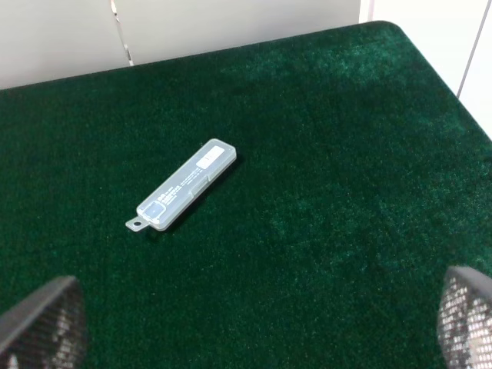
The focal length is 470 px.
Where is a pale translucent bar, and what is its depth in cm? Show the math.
Pixel: (182, 185)
Edge pixels: (170, 176), (194, 201)
Size in pixels = √((194 - 170)² + (201 - 176)²) = 35 px
Physical size ≈ 3.9 cm
Depth = focal length × physical size / size in pixels = 470 × 3.9 / 35 = 52.4 cm
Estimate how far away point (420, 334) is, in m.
0.393
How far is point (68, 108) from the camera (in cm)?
61.3
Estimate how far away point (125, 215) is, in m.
0.492
